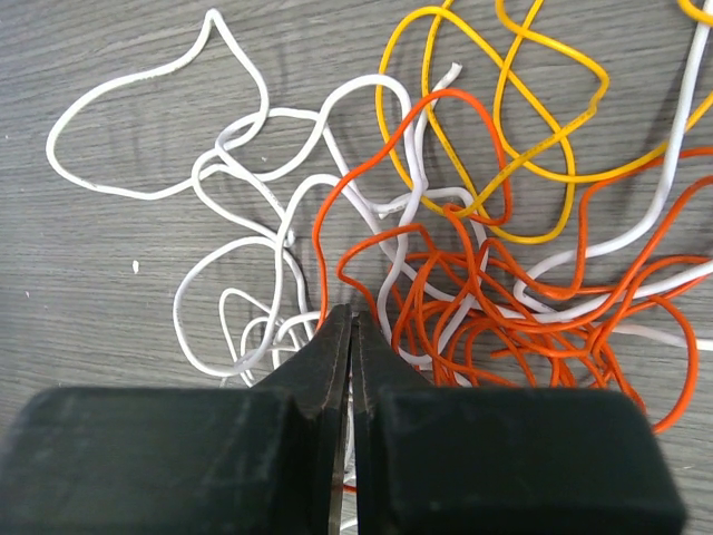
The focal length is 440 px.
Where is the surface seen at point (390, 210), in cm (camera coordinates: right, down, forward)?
(1.0, -1.8, 14.1)

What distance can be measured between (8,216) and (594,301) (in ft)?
0.865

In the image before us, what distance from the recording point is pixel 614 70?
0.379ft

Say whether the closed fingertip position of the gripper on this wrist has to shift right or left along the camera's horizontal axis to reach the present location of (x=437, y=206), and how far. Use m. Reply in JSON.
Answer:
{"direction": "right", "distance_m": 0.026}

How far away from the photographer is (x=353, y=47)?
0.140 metres

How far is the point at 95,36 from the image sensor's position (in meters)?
0.178

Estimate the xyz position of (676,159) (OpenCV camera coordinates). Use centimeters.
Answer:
(7.7, -2.6, 10.5)

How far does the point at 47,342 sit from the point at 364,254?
0.605ft

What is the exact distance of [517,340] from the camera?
0.421ft

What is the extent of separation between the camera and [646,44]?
0.367ft

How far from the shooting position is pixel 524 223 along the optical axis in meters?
0.130

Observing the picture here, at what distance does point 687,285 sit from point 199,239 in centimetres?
16.4

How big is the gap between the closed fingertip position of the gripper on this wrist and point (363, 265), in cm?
1.9

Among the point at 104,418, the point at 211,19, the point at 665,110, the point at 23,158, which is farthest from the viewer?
the point at 23,158

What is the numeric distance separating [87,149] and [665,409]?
237 mm

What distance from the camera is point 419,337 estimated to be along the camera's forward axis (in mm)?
135

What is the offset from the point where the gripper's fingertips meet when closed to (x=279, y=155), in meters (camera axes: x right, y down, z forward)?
(-0.026, -0.058, 0.007)

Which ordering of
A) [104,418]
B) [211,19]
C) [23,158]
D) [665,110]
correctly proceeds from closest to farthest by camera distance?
[104,418] → [665,110] → [211,19] → [23,158]

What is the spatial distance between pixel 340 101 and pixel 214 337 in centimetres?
10.7

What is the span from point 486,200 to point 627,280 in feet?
0.145

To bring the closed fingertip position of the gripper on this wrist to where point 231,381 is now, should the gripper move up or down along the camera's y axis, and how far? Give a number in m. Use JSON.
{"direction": "down", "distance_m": 0.030}

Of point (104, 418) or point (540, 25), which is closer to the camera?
point (104, 418)

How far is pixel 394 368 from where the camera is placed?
9.3cm

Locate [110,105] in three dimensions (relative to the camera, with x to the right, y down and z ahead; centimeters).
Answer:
(-10.4, -6.8, 18.1)

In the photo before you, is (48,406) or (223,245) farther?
(223,245)

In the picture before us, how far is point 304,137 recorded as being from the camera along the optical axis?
0.152m

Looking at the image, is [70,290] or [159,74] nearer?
[159,74]
